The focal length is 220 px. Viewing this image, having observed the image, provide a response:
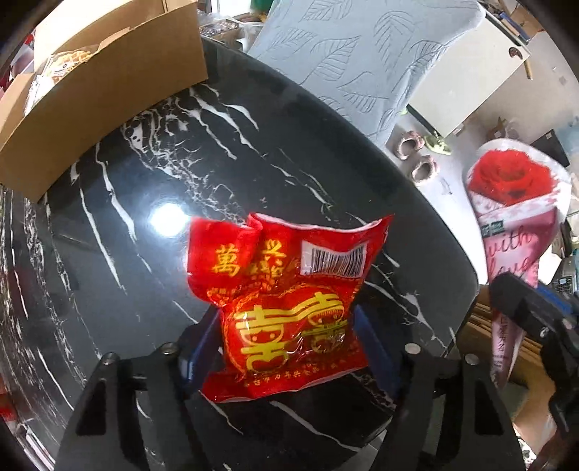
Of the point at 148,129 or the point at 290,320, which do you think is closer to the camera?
the point at 290,320

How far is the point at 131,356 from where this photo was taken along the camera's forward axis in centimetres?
10.6

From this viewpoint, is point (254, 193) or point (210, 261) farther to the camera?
point (254, 193)

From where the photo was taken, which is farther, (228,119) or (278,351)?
(228,119)

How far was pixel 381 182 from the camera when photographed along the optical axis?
15.0cm

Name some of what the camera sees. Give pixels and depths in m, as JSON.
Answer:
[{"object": "black marble table", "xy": [145, 234], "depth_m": 0.123}, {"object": "red snack bag", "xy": [290, 289], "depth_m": 0.099}]

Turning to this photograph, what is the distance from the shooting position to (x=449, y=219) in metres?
0.990

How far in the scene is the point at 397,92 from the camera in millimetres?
319

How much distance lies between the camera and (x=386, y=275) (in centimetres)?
13.5

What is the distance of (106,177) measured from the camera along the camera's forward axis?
0.417 ft

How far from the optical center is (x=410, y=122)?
110.1 centimetres

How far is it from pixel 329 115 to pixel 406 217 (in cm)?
10.2

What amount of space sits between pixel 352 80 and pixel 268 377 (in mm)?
488

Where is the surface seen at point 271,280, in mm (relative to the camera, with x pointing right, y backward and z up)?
(-7, -96, -16)

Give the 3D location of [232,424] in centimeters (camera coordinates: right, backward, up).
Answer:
(-3.6, -10.4, -11.5)

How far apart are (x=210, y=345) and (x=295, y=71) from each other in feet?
1.728

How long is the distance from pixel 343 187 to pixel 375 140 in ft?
1.152

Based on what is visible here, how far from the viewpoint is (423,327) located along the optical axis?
5.16 inches
